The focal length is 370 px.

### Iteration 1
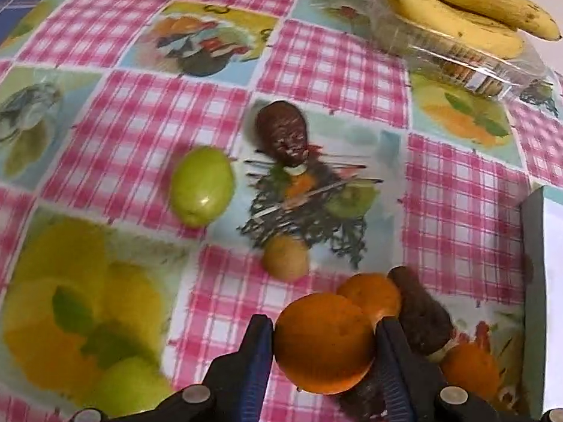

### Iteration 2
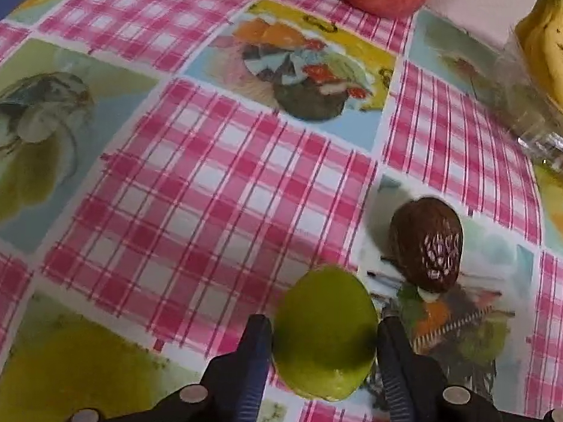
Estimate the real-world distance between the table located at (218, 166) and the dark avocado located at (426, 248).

102 mm

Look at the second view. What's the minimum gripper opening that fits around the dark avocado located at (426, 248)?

35 mm

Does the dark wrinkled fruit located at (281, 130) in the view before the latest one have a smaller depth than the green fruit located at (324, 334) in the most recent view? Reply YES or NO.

NO

